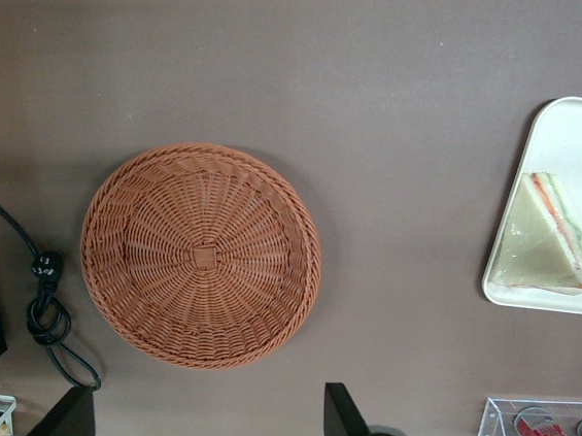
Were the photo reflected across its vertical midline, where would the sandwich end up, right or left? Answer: left
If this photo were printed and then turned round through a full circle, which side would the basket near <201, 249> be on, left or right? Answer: left
